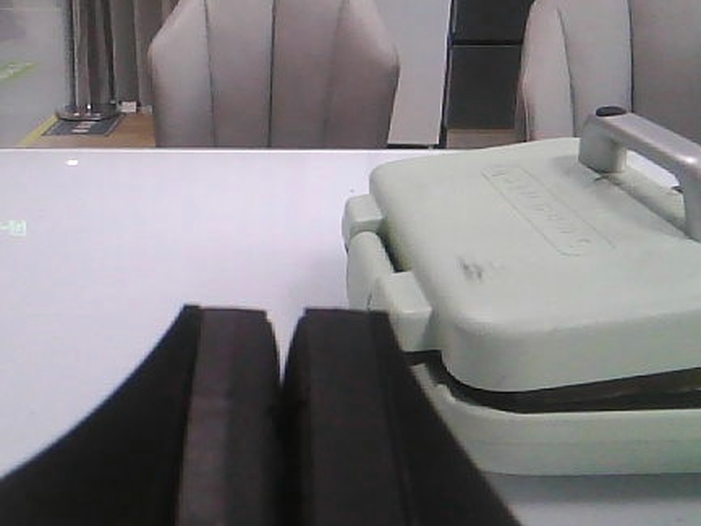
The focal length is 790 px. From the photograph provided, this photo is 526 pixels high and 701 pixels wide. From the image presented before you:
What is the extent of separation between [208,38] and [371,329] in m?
1.534

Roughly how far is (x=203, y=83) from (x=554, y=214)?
1220 millimetres

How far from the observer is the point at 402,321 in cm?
38.6

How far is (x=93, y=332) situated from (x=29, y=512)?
1.587ft

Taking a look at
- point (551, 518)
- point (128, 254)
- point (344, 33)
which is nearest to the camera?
point (551, 518)

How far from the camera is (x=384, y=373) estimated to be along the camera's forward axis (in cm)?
10.1

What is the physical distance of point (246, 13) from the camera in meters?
1.568

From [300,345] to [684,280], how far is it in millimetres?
309

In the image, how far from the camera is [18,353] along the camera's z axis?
501 millimetres

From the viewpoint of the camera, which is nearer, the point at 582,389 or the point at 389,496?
the point at 389,496

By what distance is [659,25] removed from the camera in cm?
139.7

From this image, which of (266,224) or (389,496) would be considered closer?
(389,496)

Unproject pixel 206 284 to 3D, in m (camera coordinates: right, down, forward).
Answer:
(-0.110, 0.016, 0.601)

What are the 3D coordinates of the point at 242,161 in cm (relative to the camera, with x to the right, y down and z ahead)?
(-12.3, -11.5, 88.6)

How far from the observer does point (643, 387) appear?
38.3 cm

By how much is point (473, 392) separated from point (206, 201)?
45.1cm

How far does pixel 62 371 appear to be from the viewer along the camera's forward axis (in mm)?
485

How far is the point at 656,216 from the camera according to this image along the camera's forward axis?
430 mm

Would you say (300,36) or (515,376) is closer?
(515,376)

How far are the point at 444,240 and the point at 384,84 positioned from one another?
3.660 ft

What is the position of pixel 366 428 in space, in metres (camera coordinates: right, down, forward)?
(0.002, 0.018, 0.089)

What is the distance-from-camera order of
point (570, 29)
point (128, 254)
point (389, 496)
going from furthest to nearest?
point (570, 29)
point (128, 254)
point (389, 496)

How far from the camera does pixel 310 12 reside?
5.145ft
